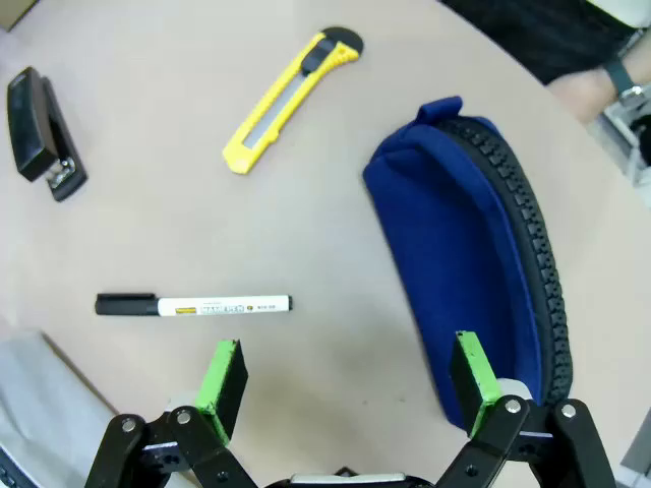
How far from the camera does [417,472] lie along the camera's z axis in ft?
0.788

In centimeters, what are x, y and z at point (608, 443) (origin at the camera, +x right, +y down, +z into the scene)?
(28.7, 19.5, 26.1)

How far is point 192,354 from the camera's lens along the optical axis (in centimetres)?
23.3

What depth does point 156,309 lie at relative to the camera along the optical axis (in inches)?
8.79

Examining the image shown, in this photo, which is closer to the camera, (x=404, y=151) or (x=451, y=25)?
(x=404, y=151)

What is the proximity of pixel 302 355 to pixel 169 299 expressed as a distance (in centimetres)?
9.5

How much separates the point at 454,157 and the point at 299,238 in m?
0.115

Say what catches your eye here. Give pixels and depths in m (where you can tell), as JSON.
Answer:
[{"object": "black marker", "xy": [194, 304], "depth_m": 0.228}, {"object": "yellow utility knife", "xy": [289, 97], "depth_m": 0.255}, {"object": "navy pouch", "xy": [458, 254], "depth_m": 0.209}, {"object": "watch", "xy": [620, 77]}]

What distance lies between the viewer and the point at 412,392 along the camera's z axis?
0.246 meters

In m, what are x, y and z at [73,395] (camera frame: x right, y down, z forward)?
(-0.172, 0.099, 0.200)

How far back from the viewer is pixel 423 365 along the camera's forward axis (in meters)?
0.249

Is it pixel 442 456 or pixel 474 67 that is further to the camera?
pixel 474 67

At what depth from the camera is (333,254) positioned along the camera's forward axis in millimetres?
250

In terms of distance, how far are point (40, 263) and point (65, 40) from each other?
20.5 centimetres

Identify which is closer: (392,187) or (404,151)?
(404,151)

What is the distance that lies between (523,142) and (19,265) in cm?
42.5

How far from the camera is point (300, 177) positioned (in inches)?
9.95

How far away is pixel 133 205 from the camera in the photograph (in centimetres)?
23.8
